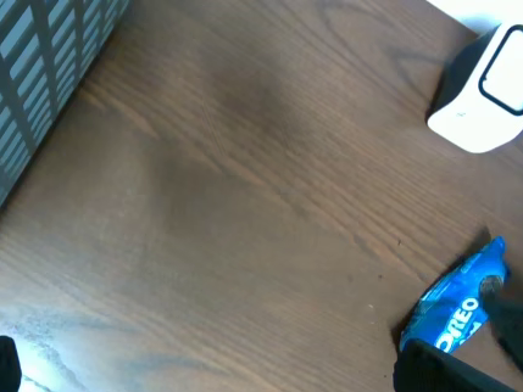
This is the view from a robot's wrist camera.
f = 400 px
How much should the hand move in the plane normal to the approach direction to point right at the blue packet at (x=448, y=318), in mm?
261 mm to the right, 209 mm down
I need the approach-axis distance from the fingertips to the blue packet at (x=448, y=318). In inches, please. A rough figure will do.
about 10 in
